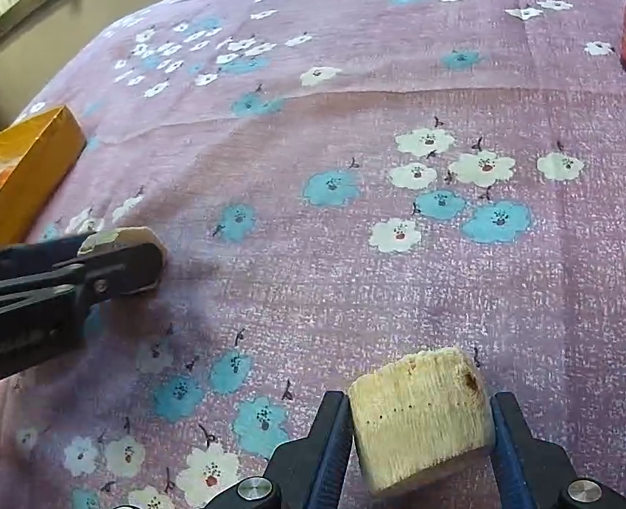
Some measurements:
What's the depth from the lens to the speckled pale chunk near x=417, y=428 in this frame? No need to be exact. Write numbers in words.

Nine centimetres.

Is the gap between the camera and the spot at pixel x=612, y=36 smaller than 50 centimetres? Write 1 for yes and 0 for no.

1

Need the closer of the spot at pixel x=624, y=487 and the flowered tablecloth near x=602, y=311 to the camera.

The spot at pixel x=624, y=487.

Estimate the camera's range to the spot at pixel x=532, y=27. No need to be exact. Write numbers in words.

Twenty-six centimetres.

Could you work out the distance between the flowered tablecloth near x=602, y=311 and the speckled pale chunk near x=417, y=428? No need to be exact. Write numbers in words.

Eight centimetres.

